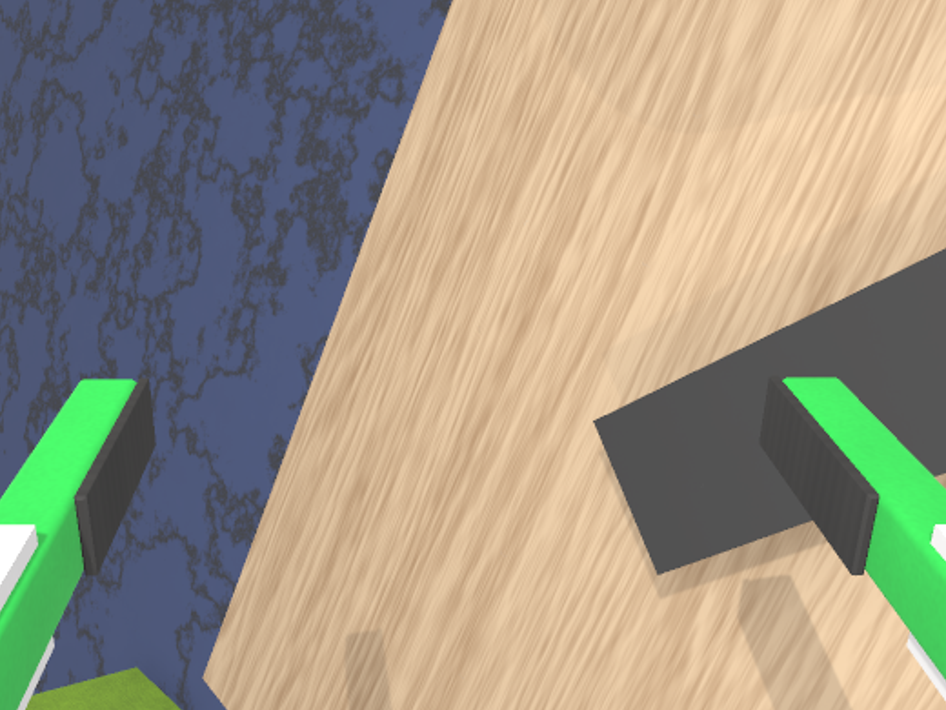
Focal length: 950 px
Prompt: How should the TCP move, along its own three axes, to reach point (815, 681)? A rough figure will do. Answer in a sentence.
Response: That's 5 in right, 5 in down and 4 in forward.

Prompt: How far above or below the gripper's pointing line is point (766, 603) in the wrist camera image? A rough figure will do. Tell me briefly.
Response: Just 5 in down.

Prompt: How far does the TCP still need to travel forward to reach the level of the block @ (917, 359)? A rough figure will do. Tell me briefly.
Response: 3 in or so.

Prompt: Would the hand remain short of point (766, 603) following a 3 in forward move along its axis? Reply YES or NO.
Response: YES.

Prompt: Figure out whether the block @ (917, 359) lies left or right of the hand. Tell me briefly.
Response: Looks like right.

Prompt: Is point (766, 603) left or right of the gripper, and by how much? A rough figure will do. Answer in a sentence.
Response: I'd say 4 in right.

